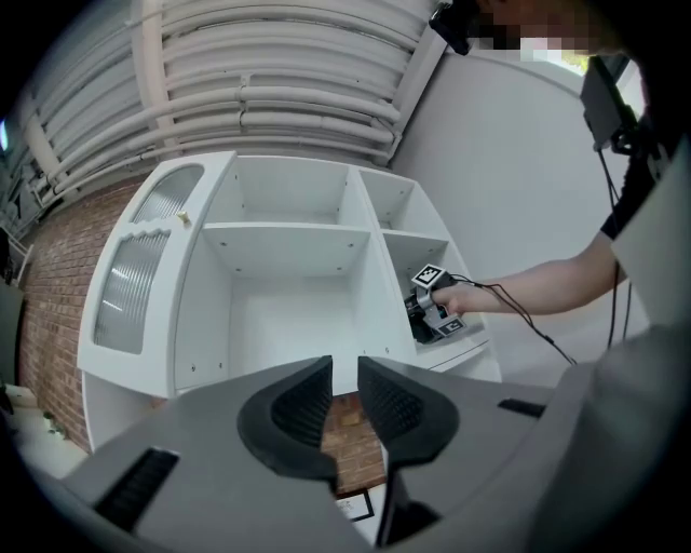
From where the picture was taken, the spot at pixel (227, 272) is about 43 cm away.
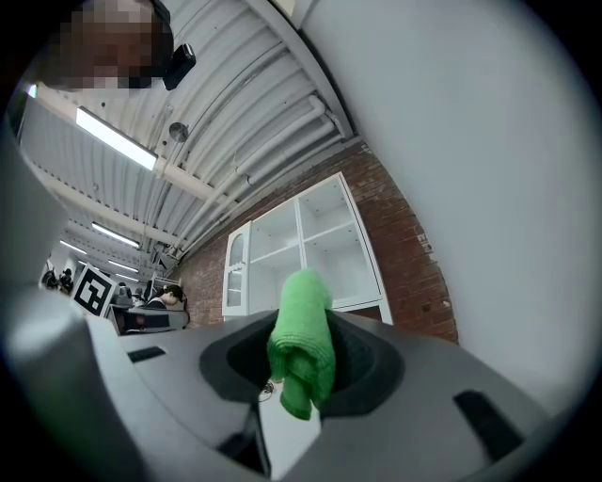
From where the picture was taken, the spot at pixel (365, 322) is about 8 cm away.
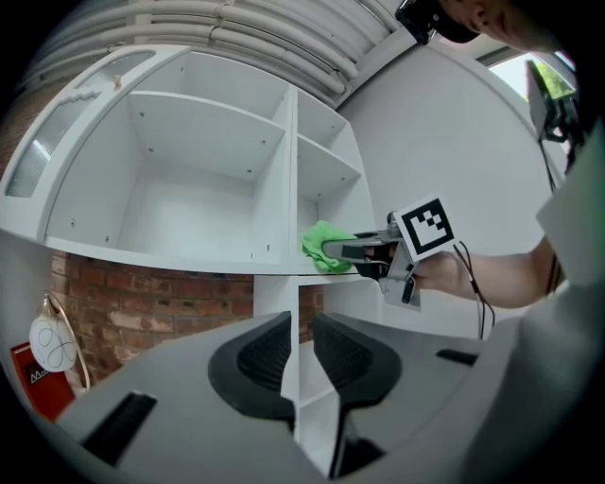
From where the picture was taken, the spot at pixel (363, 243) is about 19 cm away.
